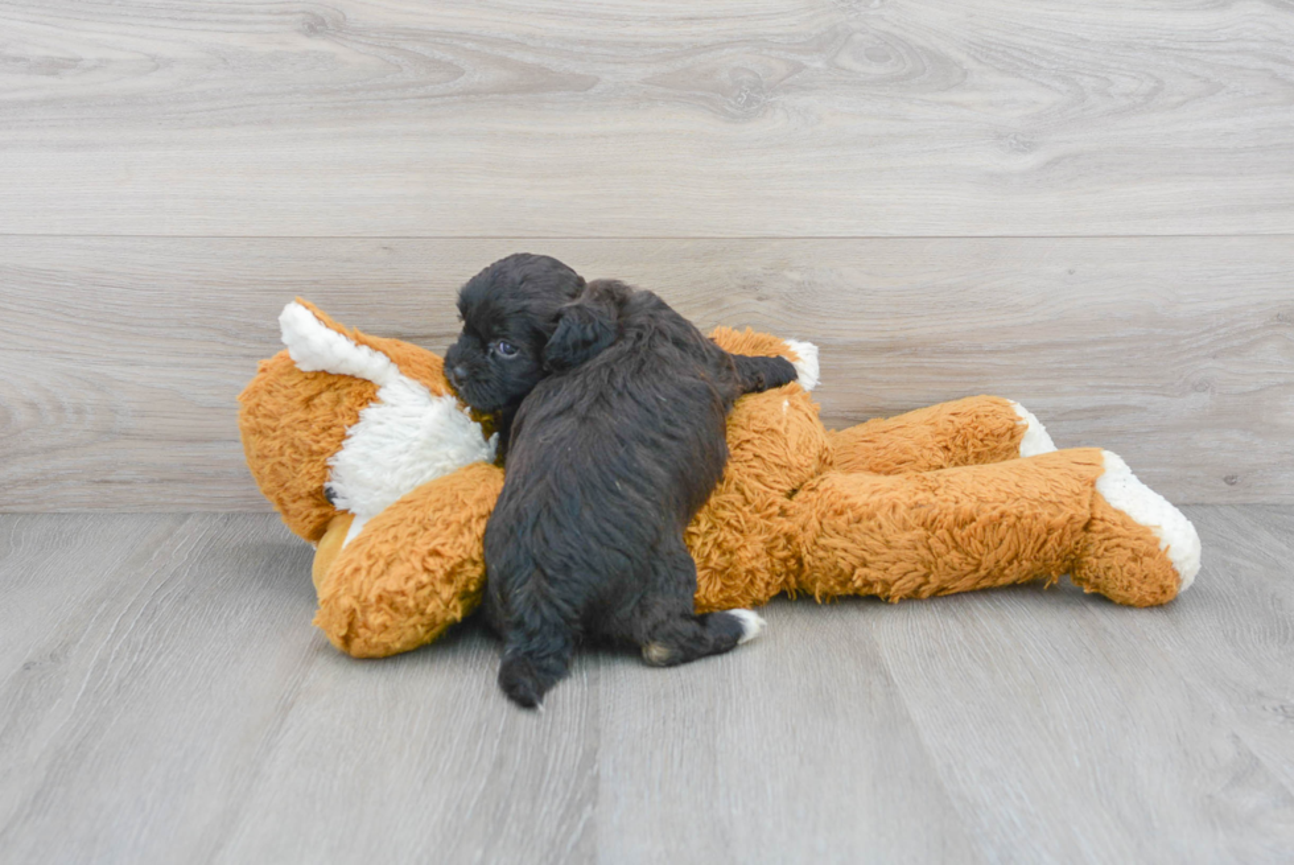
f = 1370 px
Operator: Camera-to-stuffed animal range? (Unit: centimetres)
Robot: 92.4 cm
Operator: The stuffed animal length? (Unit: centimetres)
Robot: 63.9 cm
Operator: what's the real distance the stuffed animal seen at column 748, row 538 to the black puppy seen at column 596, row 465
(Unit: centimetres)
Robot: 13.8 cm
